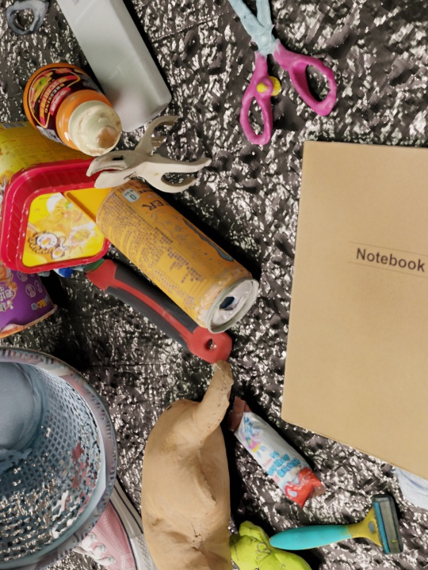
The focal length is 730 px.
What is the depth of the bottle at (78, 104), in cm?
60.7
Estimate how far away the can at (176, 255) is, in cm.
60.2
